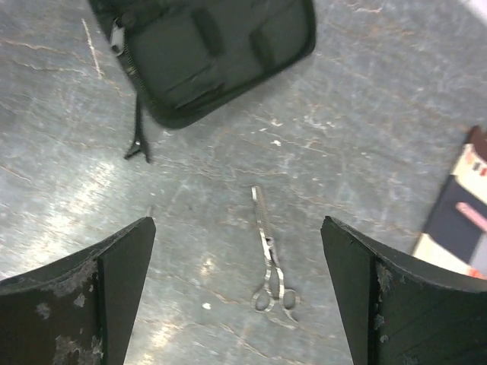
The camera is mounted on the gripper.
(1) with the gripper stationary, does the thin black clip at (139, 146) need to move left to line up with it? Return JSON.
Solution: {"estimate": false}
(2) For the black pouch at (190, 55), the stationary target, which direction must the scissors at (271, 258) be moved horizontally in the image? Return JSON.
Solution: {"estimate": "left"}
